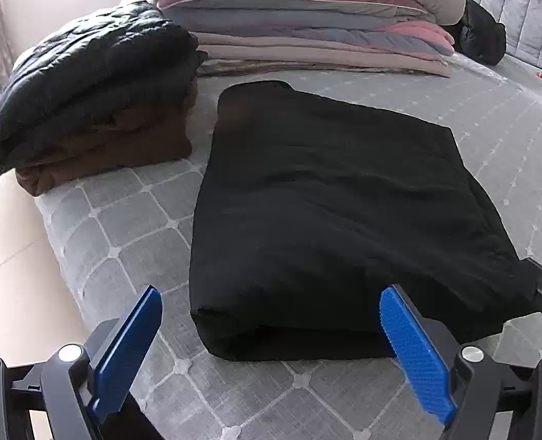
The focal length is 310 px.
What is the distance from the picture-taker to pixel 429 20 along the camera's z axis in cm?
75.8

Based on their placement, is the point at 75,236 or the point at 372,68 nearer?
the point at 75,236

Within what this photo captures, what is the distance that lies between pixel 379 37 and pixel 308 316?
85.9cm

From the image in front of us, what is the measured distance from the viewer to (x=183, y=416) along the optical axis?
9.60 inches

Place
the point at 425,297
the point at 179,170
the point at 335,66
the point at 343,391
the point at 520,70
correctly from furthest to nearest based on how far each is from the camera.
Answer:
the point at 520,70 → the point at 335,66 → the point at 179,170 → the point at 343,391 → the point at 425,297

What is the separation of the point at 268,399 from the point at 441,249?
204mm

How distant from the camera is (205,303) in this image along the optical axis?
0.214 meters

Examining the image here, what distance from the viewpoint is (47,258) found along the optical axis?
0.959 m

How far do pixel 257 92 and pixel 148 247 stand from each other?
0.293 m

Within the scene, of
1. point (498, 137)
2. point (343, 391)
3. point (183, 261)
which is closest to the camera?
point (343, 391)

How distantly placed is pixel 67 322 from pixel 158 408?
784mm

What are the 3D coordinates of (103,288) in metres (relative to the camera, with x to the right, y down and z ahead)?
(-0.195, 0.082, 0.324)

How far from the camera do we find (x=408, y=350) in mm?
92

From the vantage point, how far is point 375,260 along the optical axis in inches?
8.26

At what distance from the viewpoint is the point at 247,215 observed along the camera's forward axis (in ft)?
0.864

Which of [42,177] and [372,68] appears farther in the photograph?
[372,68]

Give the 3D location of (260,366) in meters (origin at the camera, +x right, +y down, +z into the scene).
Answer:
(-0.009, 0.140, 0.277)

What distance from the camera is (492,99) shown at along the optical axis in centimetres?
79.3

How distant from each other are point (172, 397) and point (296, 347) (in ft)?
0.422

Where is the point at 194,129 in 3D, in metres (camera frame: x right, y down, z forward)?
(-0.141, -0.166, 0.548)

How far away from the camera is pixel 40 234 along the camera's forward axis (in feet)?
3.383

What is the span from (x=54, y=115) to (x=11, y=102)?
0.281 ft
